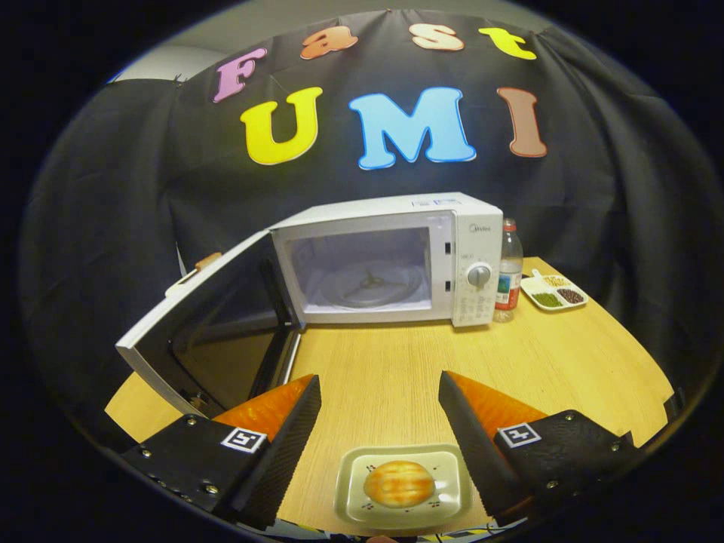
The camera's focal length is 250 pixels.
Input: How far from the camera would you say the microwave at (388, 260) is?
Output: about 63.9 centimetres
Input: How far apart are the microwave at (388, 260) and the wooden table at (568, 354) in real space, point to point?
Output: about 48.9 centimetres
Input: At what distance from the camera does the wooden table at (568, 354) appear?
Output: about 28.1 centimetres
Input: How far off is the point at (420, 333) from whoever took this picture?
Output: about 42.4 centimetres
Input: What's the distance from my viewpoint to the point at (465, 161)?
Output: about 60.2 centimetres
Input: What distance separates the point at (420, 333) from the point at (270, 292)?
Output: about 27.8 centimetres
